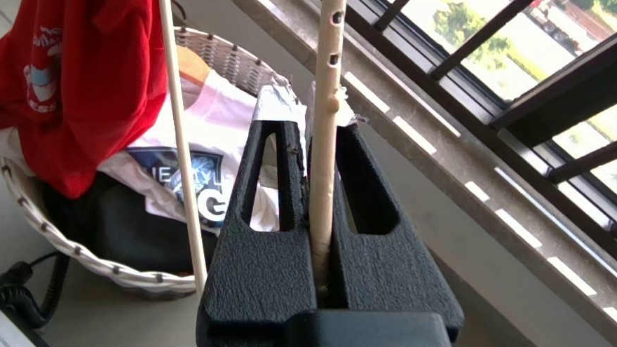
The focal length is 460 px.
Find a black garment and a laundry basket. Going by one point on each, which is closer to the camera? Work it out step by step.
Black garment: pixel (139, 239), depth ≈ 51.0 cm
Laundry basket: pixel (229, 60), depth ≈ 67.7 cm
Depths: 51.0 < 67.7
Closer to the camera: black garment
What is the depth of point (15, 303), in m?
0.506
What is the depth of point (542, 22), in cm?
70.8
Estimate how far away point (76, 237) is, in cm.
52.8
